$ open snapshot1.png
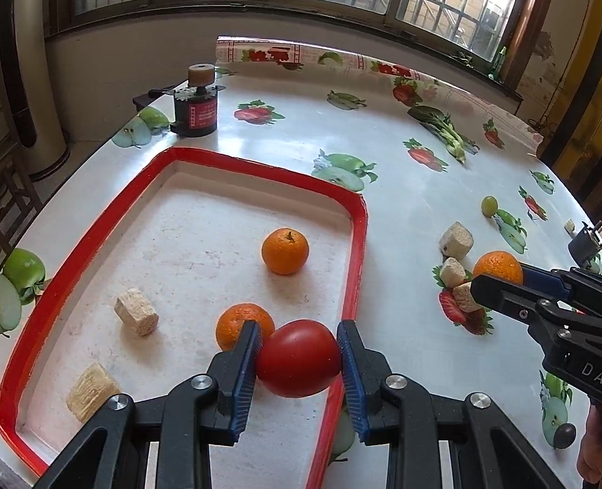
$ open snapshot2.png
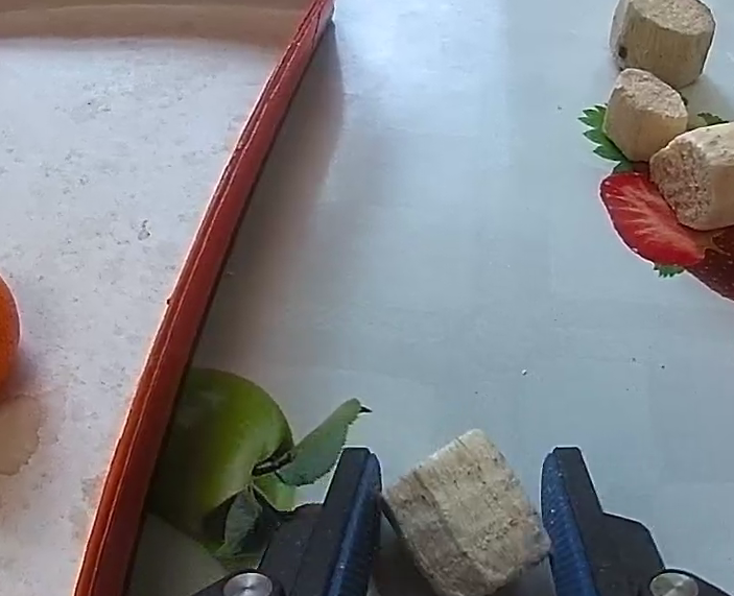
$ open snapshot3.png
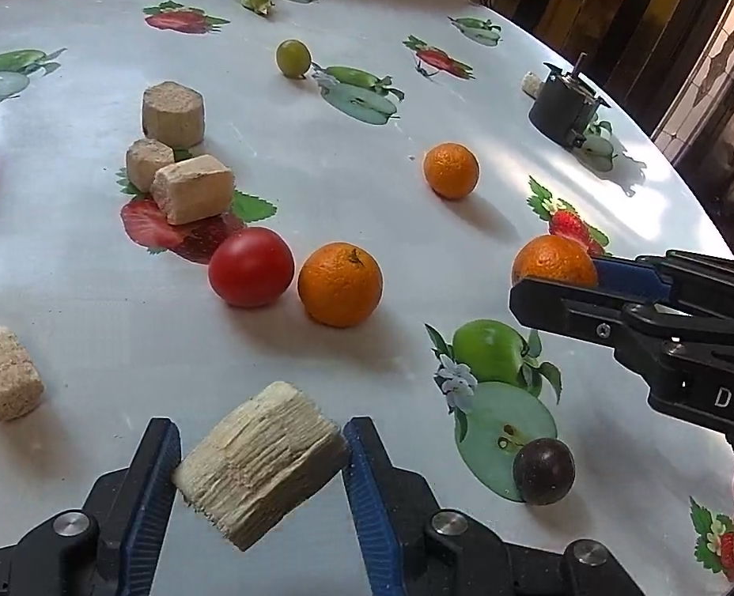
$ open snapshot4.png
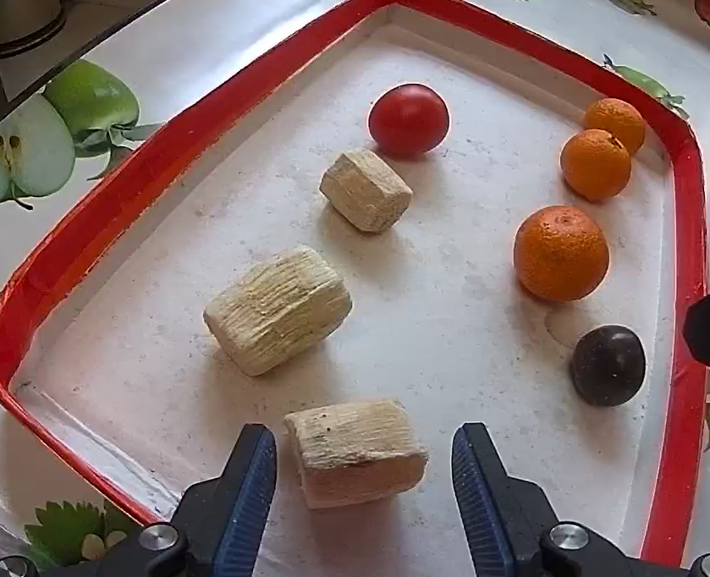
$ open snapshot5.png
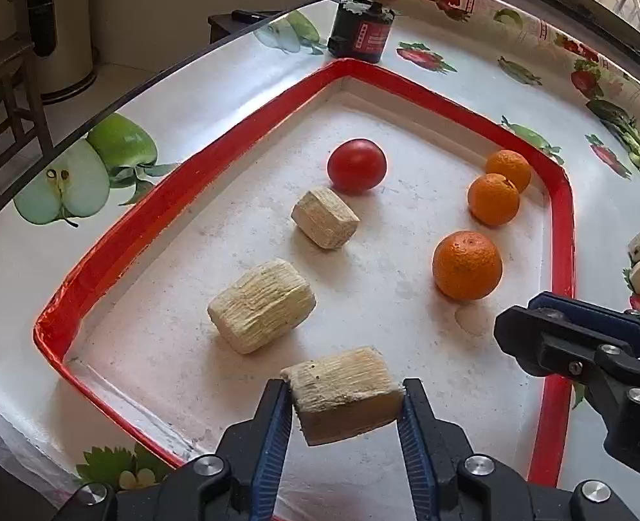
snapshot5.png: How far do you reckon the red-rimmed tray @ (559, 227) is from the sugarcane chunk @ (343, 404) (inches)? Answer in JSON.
{"estimate_in": 8.7}
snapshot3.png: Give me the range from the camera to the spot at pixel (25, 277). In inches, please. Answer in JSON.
{"estimate_in": 6.5}
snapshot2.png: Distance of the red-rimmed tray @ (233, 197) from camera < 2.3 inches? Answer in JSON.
{"estimate": false}
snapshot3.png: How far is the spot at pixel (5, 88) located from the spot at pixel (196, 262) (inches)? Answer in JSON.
{"estimate_in": 8.0}
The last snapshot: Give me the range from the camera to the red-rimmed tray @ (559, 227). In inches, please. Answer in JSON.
{"estimate_in": 9.5}
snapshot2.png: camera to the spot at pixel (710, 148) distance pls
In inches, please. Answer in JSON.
{"estimate_in": 5.7}
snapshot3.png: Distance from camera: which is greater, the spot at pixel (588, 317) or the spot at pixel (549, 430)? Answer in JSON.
{"estimate": "spot at pixel (549, 430)"}
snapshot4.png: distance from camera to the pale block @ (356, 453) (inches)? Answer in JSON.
{"estimate_in": 4.7}
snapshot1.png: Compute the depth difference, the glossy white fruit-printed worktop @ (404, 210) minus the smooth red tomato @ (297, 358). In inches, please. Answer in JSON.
{"estimate_in": 8.2}
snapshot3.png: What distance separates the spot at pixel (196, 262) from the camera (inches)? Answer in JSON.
{"estimate_in": 7.9}
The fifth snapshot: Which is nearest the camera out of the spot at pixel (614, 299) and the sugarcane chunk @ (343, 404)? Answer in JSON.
{"estimate": "sugarcane chunk @ (343, 404)"}
